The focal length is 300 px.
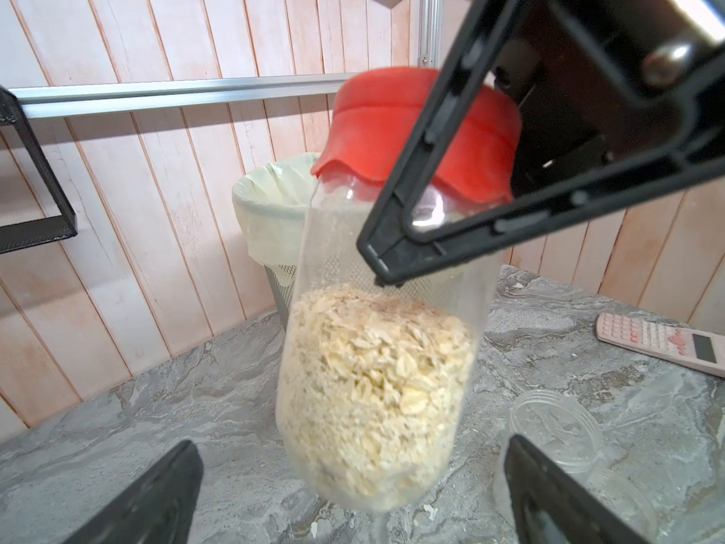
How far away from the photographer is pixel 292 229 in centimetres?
22.5

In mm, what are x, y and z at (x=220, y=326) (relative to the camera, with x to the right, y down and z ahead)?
(-287, 103, 601)

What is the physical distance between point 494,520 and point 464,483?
0.04 metres

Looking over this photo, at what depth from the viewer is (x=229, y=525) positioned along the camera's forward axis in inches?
11.85

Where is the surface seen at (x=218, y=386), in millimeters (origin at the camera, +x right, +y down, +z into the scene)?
(-222, 164, 458)

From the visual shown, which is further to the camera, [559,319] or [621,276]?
[621,276]

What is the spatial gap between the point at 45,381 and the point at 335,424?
0.59m

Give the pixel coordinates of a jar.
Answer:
[341, 235]

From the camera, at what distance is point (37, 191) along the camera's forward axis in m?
0.37

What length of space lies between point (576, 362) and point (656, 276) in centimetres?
28.6

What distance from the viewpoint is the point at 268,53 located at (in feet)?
1.76

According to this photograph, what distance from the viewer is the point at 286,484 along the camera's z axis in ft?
1.09

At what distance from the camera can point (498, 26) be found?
0.208 feet

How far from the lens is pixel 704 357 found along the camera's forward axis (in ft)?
1.44

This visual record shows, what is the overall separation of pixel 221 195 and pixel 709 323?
88.7cm

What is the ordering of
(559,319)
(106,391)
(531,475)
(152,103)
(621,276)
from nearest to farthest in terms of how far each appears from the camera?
(531,475)
(152,103)
(106,391)
(559,319)
(621,276)

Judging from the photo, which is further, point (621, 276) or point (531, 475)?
point (621, 276)

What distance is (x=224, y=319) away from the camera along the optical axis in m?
0.60
